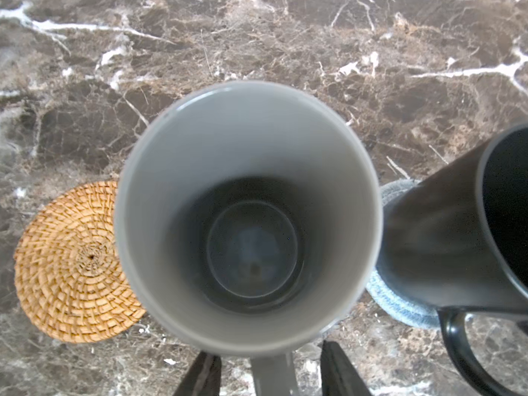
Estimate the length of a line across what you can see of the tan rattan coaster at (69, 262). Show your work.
True size: about 10.2 cm
Edges: (57, 197), (90, 342)
Size in the image = sqrt((90 - 57)^2 + (342 - 197)^2) = 149 px
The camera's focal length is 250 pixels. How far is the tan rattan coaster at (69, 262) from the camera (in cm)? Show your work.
Depth = focal length * true size / size in the image = 250 * 10.2 / 149 = 17.1 cm
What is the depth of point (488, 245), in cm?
9.7
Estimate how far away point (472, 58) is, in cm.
25.0
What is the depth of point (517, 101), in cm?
24.1
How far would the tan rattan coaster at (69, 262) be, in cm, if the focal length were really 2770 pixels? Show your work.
Depth = focal length * true size / size in the image = 2770 * 10.2 / 149 = 189.6 cm
